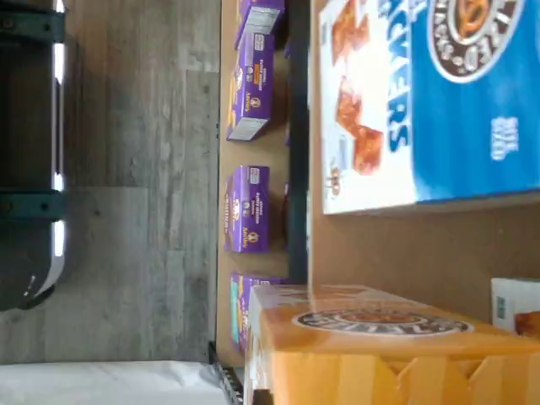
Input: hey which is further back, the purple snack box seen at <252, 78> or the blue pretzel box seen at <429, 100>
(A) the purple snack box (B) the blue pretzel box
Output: (A) the purple snack box
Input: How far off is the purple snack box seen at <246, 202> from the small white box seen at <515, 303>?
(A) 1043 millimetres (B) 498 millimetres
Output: (B) 498 millimetres
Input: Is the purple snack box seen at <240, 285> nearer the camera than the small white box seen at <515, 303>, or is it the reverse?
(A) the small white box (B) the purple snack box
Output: (A) the small white box
